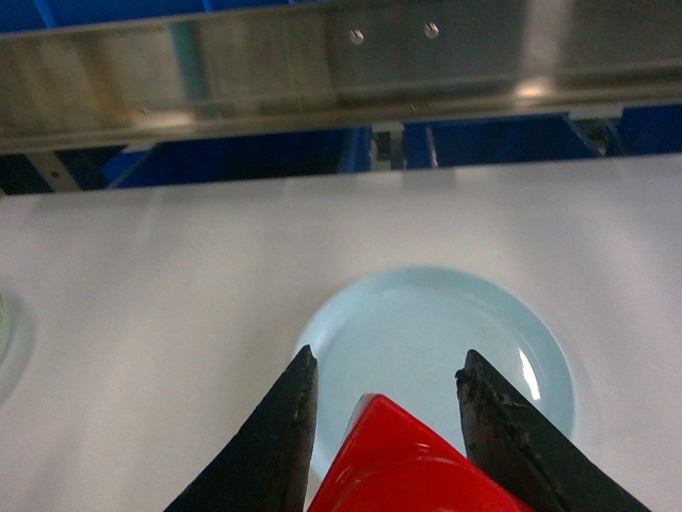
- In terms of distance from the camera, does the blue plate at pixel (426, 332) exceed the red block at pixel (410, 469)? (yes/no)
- yes
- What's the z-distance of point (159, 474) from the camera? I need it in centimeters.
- 28.3 centimeters
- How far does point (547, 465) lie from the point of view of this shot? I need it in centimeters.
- 6.5 centimeters
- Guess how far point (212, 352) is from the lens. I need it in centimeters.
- 34.1 centimeters
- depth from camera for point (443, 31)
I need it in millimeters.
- 323 millimeters
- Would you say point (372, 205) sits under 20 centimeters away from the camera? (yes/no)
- no
